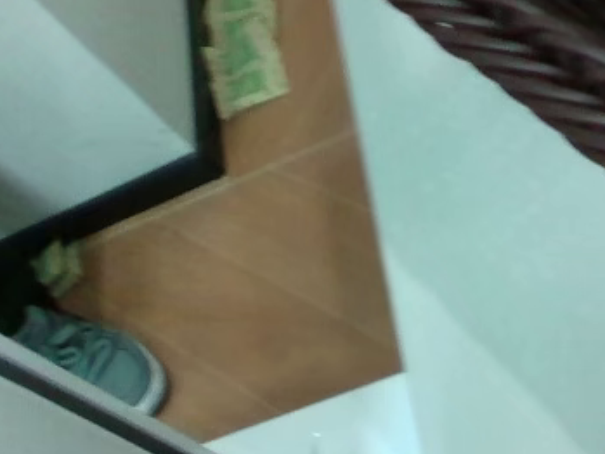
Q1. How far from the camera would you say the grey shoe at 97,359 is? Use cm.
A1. Close to 153.1 centimeters.

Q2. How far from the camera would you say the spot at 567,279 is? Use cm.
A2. Close to 52.3 centimeters.

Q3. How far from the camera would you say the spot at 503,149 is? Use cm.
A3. Close to 58.0 centimeters.

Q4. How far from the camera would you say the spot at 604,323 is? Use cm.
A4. Close to 50.2 centimeters.

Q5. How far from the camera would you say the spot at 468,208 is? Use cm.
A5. Close to 57.2 centimeters.

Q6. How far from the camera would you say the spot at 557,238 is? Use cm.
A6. Close to 53.6 centimeters.

